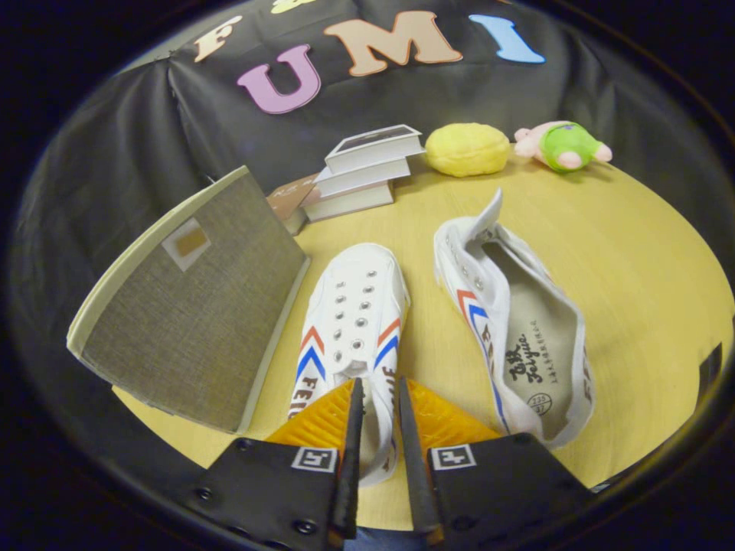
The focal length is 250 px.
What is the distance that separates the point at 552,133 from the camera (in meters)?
0.311

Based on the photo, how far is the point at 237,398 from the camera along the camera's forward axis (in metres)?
0.196

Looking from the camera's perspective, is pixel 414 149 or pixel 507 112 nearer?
pixel 414 149

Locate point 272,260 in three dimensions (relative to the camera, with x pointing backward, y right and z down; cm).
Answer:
(-29.5, -11.7, -2.2)

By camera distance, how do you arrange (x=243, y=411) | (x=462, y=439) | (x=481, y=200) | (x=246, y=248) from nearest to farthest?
(x=462, y=439)
(x=243, y=411)
(x=246, y=248)
(x=481, y=200)

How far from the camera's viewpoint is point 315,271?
0.348 m

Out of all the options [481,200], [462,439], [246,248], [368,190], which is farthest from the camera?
[368,190]

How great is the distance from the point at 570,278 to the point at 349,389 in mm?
231

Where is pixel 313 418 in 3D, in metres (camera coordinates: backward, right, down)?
(-0.097, -0.027, 0.076)

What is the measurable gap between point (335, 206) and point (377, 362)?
14.79 inches

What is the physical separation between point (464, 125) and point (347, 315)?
1.593 feet

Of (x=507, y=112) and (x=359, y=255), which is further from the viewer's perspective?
(x=507, y=112)

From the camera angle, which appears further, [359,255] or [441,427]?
[359,255]

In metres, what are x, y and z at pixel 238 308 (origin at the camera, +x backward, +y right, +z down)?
(-0.230, -0.132, 0.037)

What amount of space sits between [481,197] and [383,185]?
16.9 cm

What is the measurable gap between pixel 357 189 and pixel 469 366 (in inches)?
14.91

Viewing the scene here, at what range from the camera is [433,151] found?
416mm

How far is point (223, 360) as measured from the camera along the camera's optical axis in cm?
19.8

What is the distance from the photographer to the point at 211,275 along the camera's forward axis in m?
0.202

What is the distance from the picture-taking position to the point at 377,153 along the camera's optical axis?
0.395m

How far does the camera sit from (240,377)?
0.212 meters

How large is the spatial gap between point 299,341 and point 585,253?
0.340 m

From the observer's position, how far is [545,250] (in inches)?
9.15
